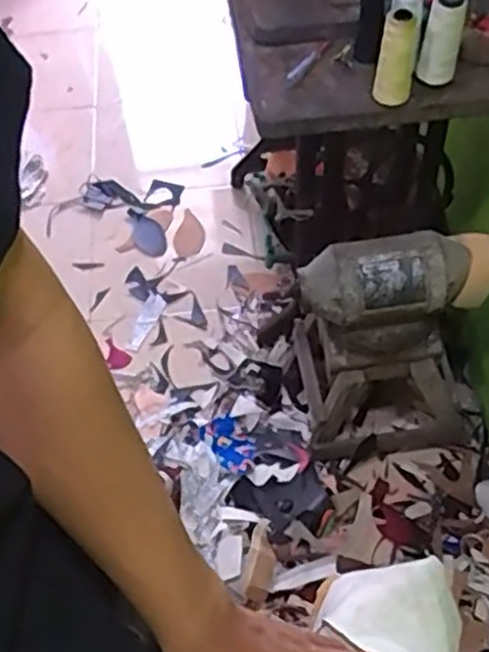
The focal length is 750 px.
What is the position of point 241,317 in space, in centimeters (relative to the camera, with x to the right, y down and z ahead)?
(-0.8, -1.8, 171.3)

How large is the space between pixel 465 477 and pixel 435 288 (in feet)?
1.655

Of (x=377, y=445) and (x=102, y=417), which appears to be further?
(x=377, y=445)

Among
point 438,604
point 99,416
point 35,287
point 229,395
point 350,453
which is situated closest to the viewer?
point 35,287

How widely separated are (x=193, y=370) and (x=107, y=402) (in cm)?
124.5

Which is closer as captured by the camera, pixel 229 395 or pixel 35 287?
pixel 35 287

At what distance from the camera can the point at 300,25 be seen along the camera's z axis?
1.054 metres

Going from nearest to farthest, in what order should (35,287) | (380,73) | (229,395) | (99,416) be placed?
(35,287), (99,416), (380,73), (229,395)

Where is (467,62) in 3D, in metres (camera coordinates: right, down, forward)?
(0.299, -0.354, 1.015)

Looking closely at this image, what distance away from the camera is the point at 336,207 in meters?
1.471

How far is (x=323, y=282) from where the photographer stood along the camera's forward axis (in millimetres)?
1114

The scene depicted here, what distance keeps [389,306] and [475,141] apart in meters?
0.389

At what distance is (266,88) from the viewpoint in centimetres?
99.2

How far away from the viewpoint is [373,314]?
44.00 inches

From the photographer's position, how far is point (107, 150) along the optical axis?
2.190 meters

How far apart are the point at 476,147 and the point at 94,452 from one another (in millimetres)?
1099

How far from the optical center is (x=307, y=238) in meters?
1.542

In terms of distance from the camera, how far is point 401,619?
0.567m

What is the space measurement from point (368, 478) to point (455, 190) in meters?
0.591

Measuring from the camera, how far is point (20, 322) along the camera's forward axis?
35.5 centimetres

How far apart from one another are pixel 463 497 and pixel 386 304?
20.31 inches

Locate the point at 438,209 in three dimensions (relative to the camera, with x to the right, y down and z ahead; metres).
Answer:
(0.398, -0.239, 1.545)
